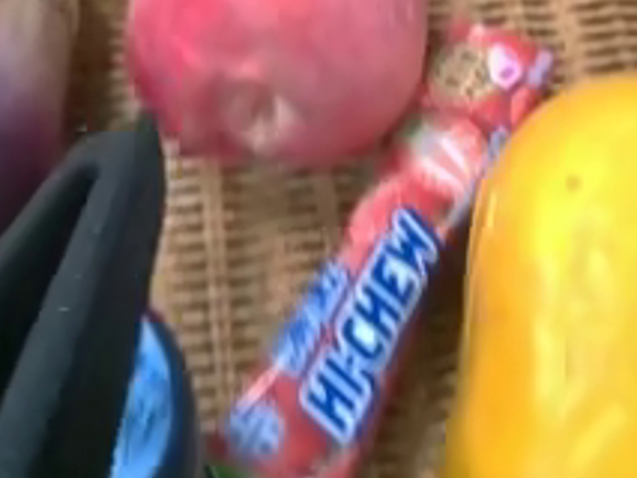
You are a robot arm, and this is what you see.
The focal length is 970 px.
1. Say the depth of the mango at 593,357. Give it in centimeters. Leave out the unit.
17.7
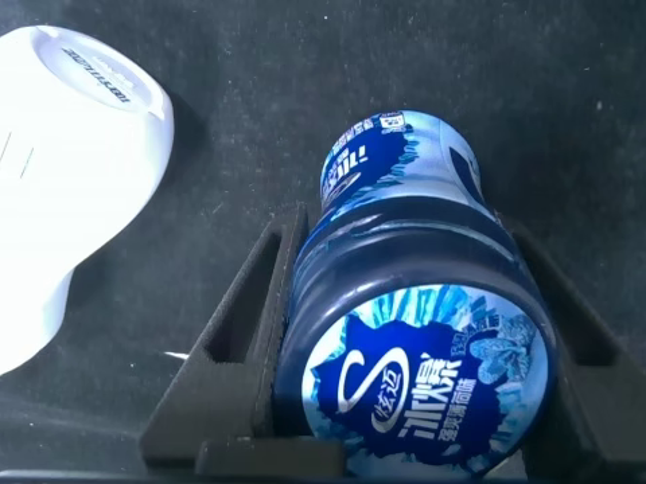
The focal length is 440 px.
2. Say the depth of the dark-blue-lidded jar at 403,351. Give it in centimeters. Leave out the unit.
7.9
